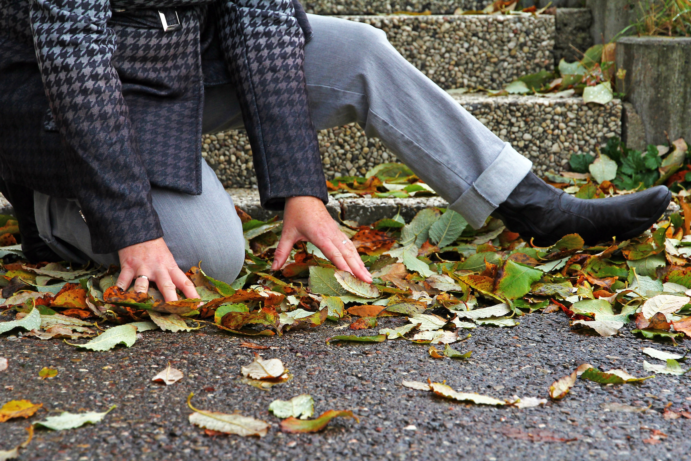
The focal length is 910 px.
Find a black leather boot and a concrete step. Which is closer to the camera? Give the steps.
Black leather boot: at (579, 213), depth ~ 136.4 cm
Concrete step: at (500, 115), depth ~ 180.7 cm
Comparison: 136.4 < 180.7
Closer: black leather boot
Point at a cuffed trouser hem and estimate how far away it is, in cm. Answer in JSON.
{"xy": [492, 187], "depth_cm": 132.2}
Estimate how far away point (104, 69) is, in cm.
115.7
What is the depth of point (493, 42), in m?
1.98
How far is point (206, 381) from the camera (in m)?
1.02
